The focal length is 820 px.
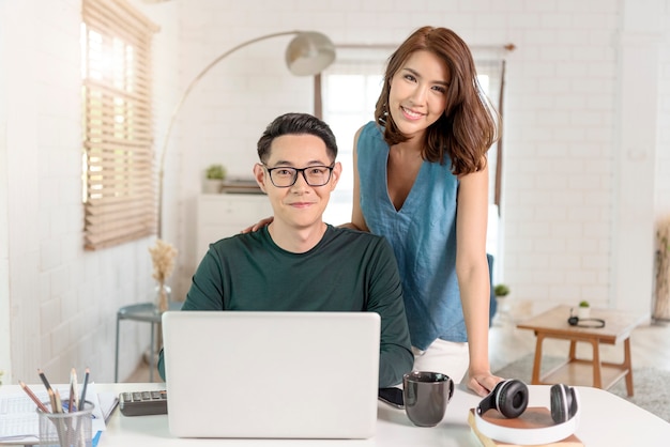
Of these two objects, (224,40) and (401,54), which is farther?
(224,40)

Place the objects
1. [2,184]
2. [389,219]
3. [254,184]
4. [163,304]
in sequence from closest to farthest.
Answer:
1. [389,219]
2. [2,184]
3. [163,304]
4. [254,184]

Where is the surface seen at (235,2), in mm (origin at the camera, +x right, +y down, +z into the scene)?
(-746, -1666, 6152)

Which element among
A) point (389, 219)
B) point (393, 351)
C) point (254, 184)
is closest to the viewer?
point (393, 351)

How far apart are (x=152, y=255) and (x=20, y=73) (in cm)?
140

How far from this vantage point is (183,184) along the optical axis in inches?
245

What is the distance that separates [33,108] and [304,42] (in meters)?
2.42

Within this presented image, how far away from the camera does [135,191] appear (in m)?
4.73

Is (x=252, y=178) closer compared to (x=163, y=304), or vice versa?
(x=163, y=304)

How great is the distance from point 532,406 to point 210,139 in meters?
4.98

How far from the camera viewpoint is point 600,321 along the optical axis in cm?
433

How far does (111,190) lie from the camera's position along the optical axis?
4227mm

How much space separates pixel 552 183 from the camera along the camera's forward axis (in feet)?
20.8

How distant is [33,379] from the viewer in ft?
10.3

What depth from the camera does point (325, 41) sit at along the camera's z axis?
206 inches

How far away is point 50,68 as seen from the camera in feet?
10.8

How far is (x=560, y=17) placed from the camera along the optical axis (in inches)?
245

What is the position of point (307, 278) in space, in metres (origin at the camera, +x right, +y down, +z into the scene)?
(-0.06, 0.13, 1.90)

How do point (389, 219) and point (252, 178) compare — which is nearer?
point (389, 219)

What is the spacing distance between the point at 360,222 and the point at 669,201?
16.2 feet

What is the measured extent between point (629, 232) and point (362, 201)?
4599 millimetres

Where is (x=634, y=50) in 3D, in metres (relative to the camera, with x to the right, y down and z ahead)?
(2.28, -1.32, 6.21)

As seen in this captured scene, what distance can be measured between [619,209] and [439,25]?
1.98 meters
